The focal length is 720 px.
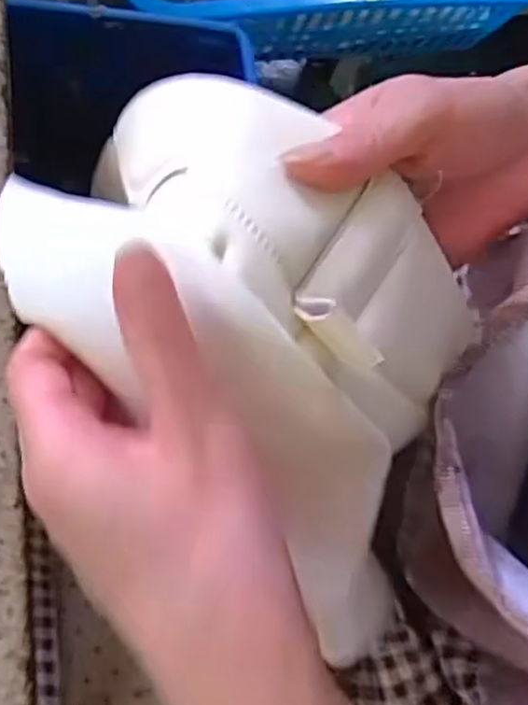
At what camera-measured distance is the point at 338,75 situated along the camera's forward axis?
1.104 meters

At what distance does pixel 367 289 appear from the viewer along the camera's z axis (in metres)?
0.234

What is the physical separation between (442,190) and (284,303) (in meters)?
0.082

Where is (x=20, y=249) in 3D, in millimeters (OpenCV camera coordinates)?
(-83, -34, 236)

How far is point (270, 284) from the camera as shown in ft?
0.718

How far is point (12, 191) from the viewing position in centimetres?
26.3

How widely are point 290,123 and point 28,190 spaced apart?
10.3 cm

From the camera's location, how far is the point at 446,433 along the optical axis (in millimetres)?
264

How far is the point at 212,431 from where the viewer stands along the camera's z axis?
0.197 meters

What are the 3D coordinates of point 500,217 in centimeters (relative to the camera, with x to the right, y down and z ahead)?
(8.2, -5.1, 27.7)

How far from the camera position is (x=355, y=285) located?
23.2 centimetres

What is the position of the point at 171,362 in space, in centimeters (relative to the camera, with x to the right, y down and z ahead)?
(-2.6, 0.2, 19.9)

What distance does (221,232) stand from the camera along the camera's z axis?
0.709ft

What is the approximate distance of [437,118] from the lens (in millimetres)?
243
